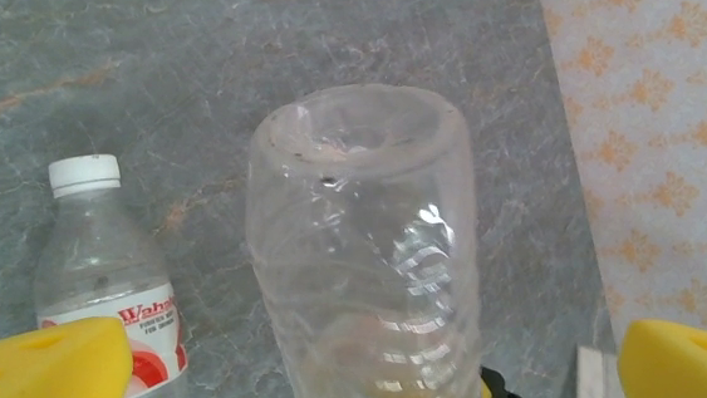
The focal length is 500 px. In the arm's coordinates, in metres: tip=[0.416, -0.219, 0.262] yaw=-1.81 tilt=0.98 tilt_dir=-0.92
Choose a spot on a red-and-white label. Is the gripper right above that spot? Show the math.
Red-and-white label: pixel (148, 313)
Going straight down, the gripper lands at: (102, 309)
Offset right in the image: about 0.021 m
Offset up in the image: about -0.003 m
Image right, in the arm's axes = (cos(yaw), sin(yaw)) = (cos(-1.81), sin(-1.81)) = (-0.237, -0.972)
Image up, in the arm's axes = (-sin(yaw), cos(yaw)) = (0.972, -0.237)
Move = offset right * image right + offset up * image up = 0.021 * (-0.237, -0.972) + (-0.003) * (0.972, -0.237) = (-0.008, -0.020) m
Target = tip + move = (0.416, -0.219) + (-0.008, -0.020) = (0.408, -0.239) m
Distance to move = sqrt((-0.008)^2 + (-0.020)^2) = 0.022 m
Lined up (within 0.02 m)? 0.022 >= 0.02, so no
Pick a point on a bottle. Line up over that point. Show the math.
Bottle: pixel (101, 269)
Going straight down, the gripper lands at: (102, 309)
Offset right in the image: about 0.000 m
Offset up in the image: about 0.018 m
Image right, in the arm's axes = (cos(yaw), sin(yaw)) = (cos(-1.81), sin(-1.81)) = (-0.237, -0.972)
Image up, in the arm's axes = (-sin(yaw), cos(yaw)) = (0.972, -0.237)
Move = offset right * image right + offset up * image up = 0.000 * (-0.237, -0.972) + 0.018 * (0.972, -0.237) = (0.017, -0.004) m
Target = tip + move = (0.416, -0.219) + (0.017, -0.004) = (0.433, -0.223) m
Distance to move = sqrt(0.017^2 + (-0.004)^2) = 0.017 m
Lined up to begin with (within 0.02 m)? 0.017 < 0.02, so yes
